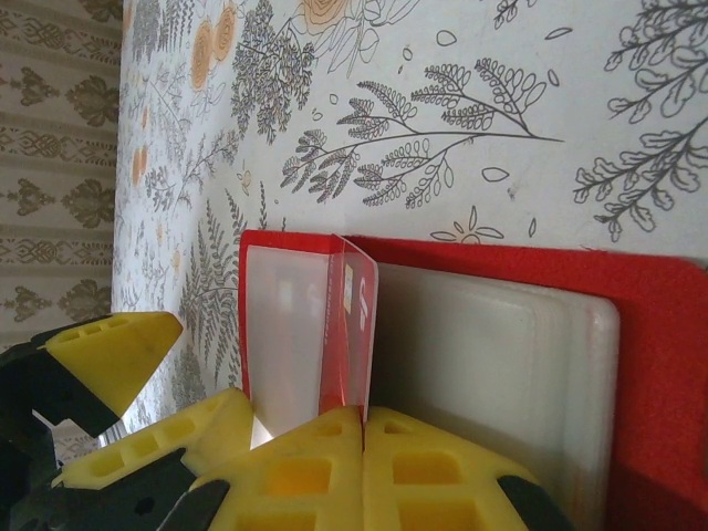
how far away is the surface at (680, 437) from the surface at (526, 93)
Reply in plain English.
Close to 6.4 centimeters.
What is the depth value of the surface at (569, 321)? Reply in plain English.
Estimated at 7.1 centimeters.
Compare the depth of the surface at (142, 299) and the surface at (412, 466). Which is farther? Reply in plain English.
Farther: the surface at (142, 299)
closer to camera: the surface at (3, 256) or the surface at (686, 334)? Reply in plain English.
The surface at (686, 334) is the nearer one.
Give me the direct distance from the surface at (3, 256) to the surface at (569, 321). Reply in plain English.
About 68.7 centimeters.
